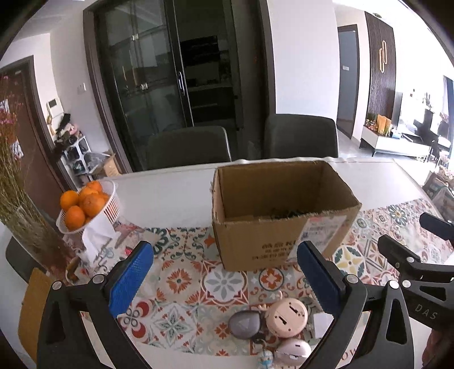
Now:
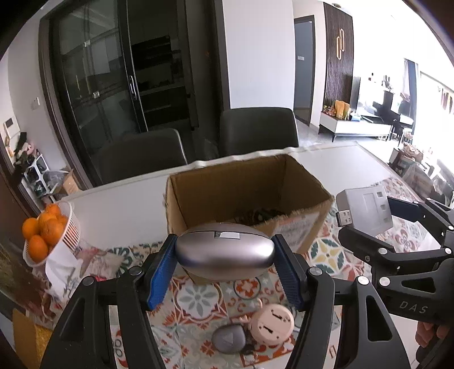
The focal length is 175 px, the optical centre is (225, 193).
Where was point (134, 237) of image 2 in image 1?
[173, 220]
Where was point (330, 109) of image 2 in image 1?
[373, 123]
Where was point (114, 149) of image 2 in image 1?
[162, 139]
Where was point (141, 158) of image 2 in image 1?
[188, 151]
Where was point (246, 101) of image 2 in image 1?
[291, 107]
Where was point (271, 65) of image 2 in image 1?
[316, 74]
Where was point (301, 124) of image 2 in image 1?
[344, 136]
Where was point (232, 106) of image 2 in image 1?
[277, 112]
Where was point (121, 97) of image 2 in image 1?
[168, 91]
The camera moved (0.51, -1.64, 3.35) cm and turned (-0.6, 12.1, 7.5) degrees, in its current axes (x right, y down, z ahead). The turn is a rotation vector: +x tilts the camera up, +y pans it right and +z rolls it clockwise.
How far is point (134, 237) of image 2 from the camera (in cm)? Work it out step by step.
Match in image 1: (173, 220)
Lens distortion: too large to triangulate
Depth by eye ≈ 38.6 cm
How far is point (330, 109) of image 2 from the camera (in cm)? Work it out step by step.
Match in image 1: (373, 123)
Lens distortion: too large to triangulate
Depth by eye ≈ 210.2 cm
